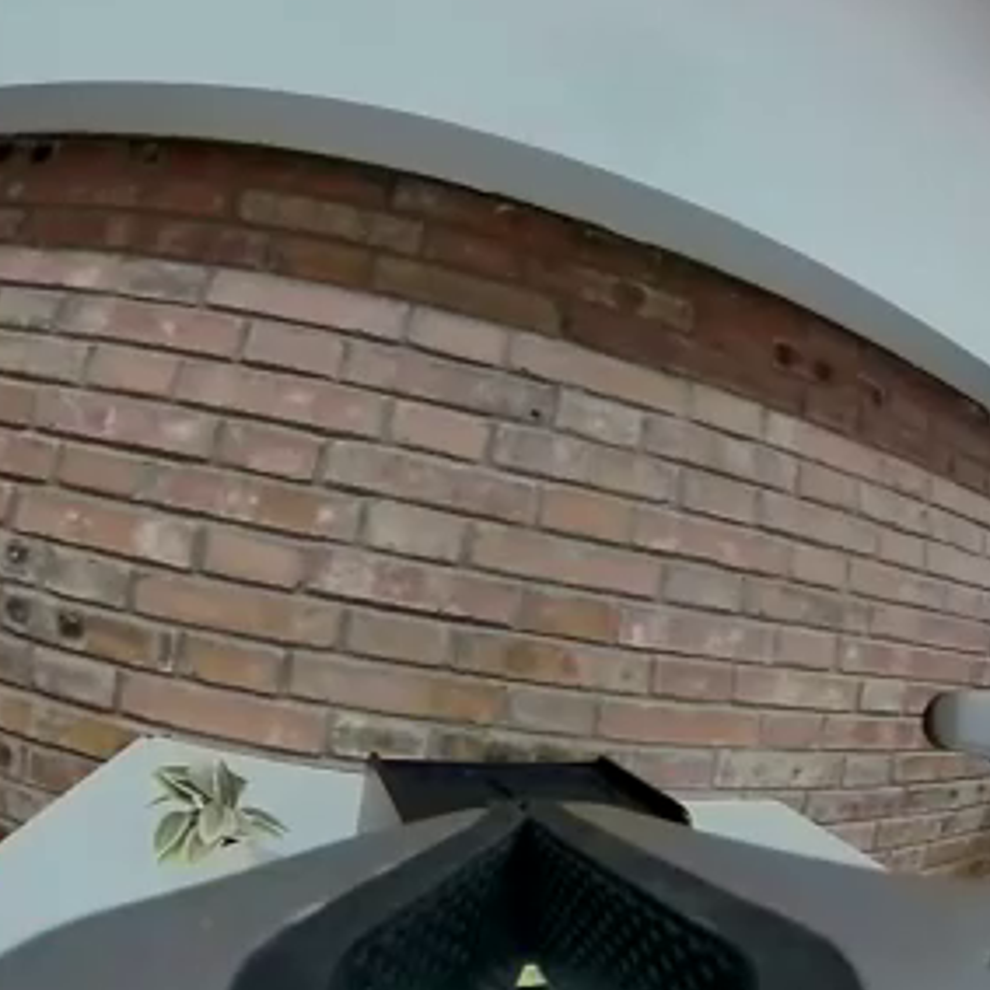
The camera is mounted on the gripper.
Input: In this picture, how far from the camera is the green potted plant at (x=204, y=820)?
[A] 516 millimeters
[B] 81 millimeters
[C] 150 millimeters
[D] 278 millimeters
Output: D
